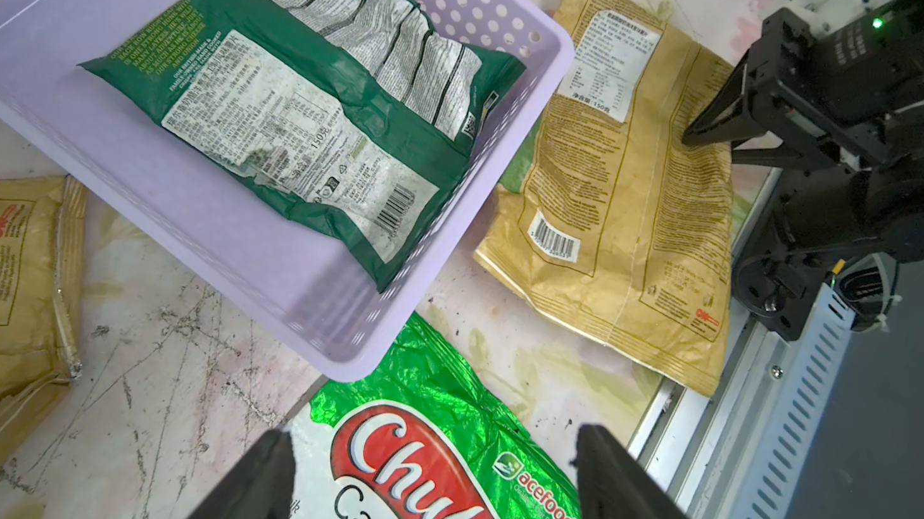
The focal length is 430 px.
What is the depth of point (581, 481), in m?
0.095
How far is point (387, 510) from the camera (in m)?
0.264
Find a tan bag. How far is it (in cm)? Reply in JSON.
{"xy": [605, 242], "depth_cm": 32.9}
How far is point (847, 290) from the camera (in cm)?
39.8
